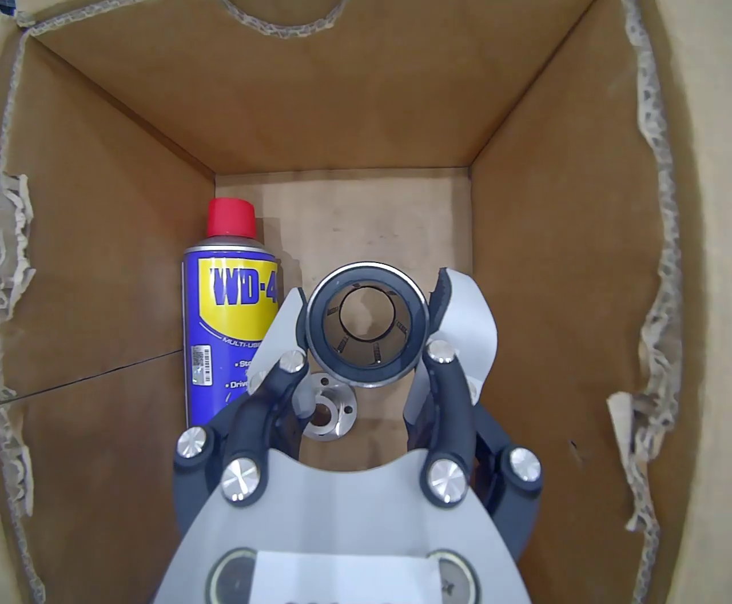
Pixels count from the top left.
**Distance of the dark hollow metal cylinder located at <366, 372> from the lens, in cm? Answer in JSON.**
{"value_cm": 10.6}

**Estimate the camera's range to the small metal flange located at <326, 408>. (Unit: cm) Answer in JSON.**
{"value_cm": 21.1}

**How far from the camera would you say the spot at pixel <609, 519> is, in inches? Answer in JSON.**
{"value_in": 3.7}

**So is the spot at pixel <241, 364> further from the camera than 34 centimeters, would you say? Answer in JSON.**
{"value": false}

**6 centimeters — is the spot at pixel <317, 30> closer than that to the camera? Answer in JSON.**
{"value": false}

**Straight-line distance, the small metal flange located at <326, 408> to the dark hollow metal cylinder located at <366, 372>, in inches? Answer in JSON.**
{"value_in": 4.9}

